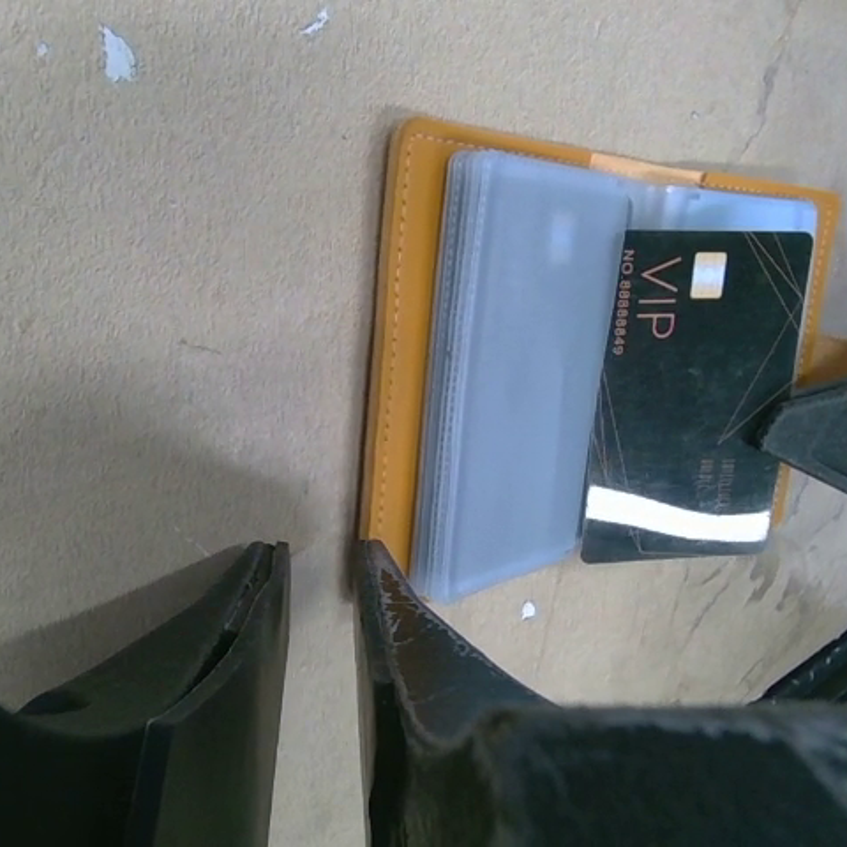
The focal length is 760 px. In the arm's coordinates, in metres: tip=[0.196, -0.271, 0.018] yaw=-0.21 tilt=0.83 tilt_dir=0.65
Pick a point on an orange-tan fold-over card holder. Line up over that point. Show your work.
Orange-tan fold-over card holder: pixel (427, 140)
Spot straight below the gripper: (294, 543)
Error right in the picture ≈ 0.027 m
Error up in the picture ≈ 0.079 m
Picture right, in the arm's axes = (cos(yaw), sin(yaw)) = (cos(-0.21), sin(-0.21)) = (0.978, -0.208)
Picture up, in the arm's axes = (-sin(yaw), cos(yaw)) = (0.208, 0.978)
Move = error right × picture right + error up × picture up = 0.027 × (0.978, -0.208) + 0.079 × (0.208, 0.978) = (0.043, 0.072) m
Goal = tip + move = (0.196, -0.271) + (0.043, 0.072) = (0.239, -0.199) m
Distance to move = √(0.043² + 0.072²) = 0.084 m
Lined up already (within 0.02 m)? 0.084 ≥ 0.02, so no
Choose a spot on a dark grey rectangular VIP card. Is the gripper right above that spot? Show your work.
Dark grey rectangular VIP card: pixel (708, 313)
Spot straight below the gripper: (294, 543)
Error right in the picture ≈ 0.105 m
Error up in the picture ≈ 0.044 m
Picture right, in the arm's axes = (cos(yaw), sin(yaw)) = (cos(-0.21), sin(-0.21)) = (0.978, -0.208)
Picture up, in the arm's axes = (-sin(yaw), cos(yaw)) = (0.208, 0.978)
Move = error right × picture right + error up × picture up = 0.105 × (0.978, -0.208) + 0.044 × (0.208, 0.978) = (0.112, 0.021) m
Goal = tip + move = (0.196, -0.271) + (0.112, 0.021) = (0.308, -0.250) m
Distance to move = √(0.112² + 0.021²) = 0.114 m
Lined up (within 0.02 m)? 0.114 ≥ 0.02, so no
